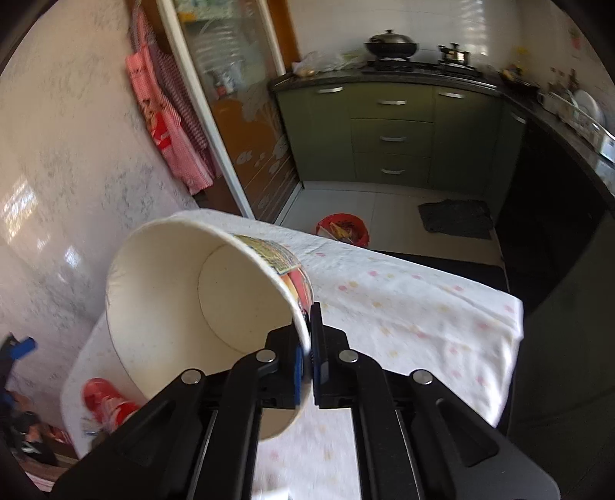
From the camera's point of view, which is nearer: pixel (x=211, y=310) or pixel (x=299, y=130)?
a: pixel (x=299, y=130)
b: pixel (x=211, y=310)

b

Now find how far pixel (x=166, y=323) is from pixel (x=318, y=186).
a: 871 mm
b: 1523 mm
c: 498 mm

b

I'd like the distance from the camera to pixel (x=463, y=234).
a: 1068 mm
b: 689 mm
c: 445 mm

a

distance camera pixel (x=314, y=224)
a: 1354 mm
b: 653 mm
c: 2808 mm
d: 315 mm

a

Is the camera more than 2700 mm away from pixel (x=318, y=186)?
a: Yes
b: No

b

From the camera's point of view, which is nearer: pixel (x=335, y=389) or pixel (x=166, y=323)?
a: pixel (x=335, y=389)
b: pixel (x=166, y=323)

a

